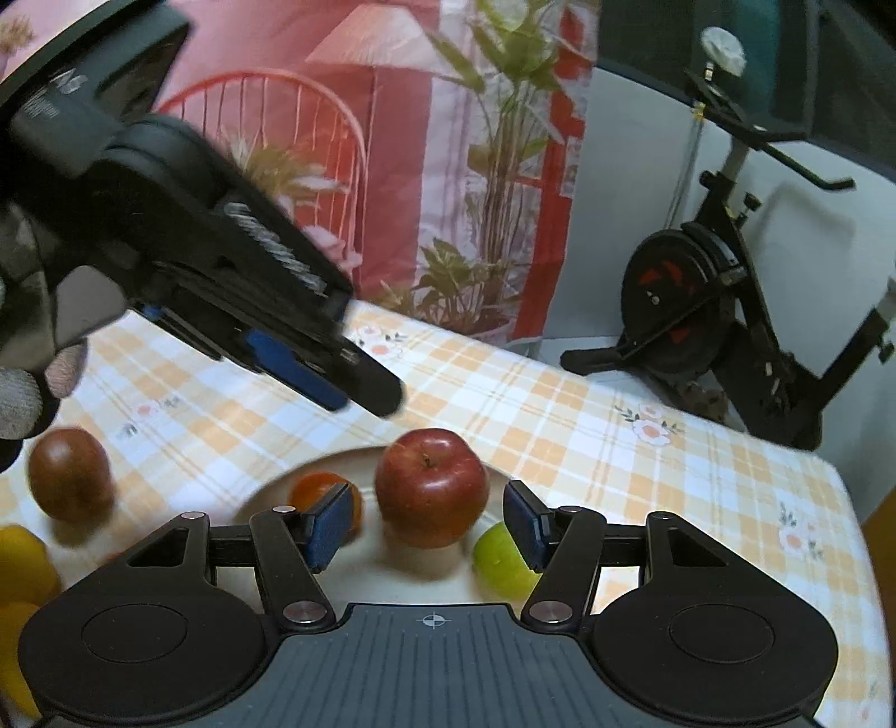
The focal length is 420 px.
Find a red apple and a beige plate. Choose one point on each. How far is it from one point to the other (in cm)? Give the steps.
Red apple: at (430, 484), depth ~ 19.7 cm
Beige plate: at (378, 569), depth ~ 21.1 cm
Offset across the image ~ 6.0 cm
Depth offset = 21.1 - 19.7 = 1.4 cm
Total distance = sqrt(offset across the image**2 + depth offset**2) = sqrt(6.0**2 + 1.4**2) = 6.2 cm
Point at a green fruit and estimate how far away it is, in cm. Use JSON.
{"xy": [499, 564], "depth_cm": 18.6}
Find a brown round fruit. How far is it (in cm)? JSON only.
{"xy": [82, 491], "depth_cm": 18.6}
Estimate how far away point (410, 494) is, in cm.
19.7
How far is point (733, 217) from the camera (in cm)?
82.6
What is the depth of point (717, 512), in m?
0.257
